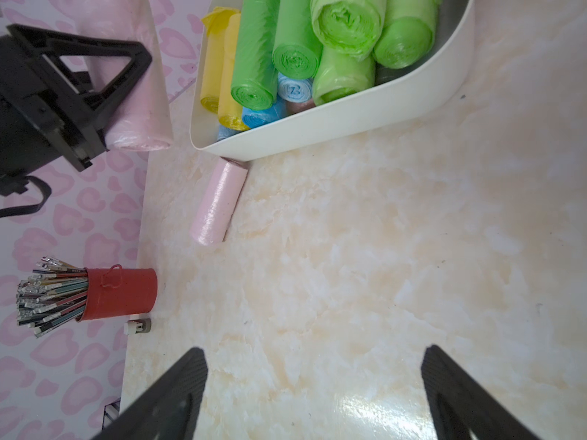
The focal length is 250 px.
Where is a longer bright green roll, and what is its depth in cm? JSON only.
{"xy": [347, 22], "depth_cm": 18.6}
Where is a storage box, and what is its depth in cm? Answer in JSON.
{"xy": [397, 101], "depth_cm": 20.5}
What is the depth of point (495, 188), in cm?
20.2
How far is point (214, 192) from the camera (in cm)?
37.1
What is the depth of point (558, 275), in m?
0.173
